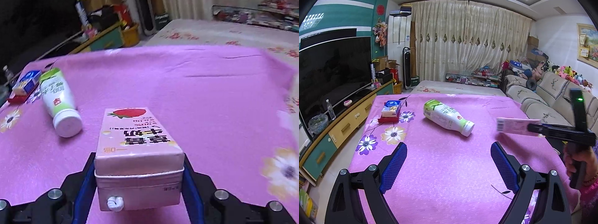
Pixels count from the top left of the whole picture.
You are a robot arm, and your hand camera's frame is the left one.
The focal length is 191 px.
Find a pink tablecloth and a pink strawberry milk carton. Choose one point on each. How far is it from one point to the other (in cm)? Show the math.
Pink tablecloth: pixel (201, 100), depth: about 25.5 cm
Pink strawberry milk carton: pixel (136, 153), depth: about 9.5 cm
Difference in the image plane: about 9.6 cm
Depth difference = 25.5 - 9.5 = 16.0 cm
Total distance = sqrt(difference in the image plane^2 + depth difference^2) = sqrt(9.6^2 + 16.0^2) = 18.7 cm
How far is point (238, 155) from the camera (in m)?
0.183
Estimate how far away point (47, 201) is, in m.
0.066
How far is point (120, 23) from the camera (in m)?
2.109
